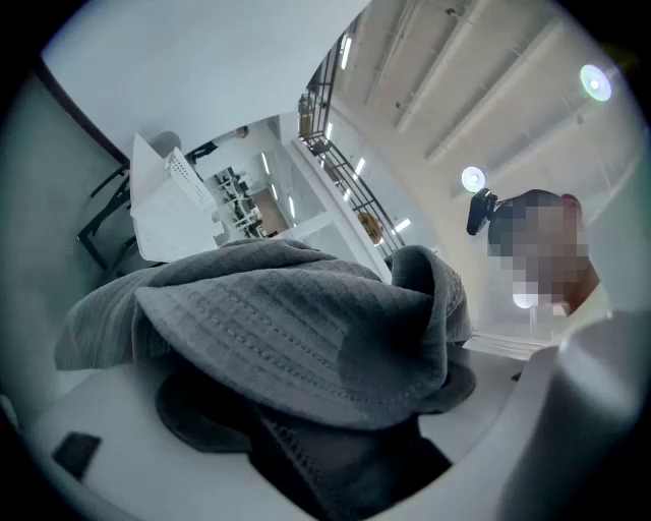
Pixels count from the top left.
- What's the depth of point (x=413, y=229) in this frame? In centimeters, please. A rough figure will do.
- about 548 centimeters
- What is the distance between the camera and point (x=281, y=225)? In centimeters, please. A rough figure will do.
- about 713 centimeters
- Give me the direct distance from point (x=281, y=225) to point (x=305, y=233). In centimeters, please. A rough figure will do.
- about 449 centimeters
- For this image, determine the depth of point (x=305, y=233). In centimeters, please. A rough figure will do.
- about 314 centimeters
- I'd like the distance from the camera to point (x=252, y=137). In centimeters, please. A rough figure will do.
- about 387 centimeters
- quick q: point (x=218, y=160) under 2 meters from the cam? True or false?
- false
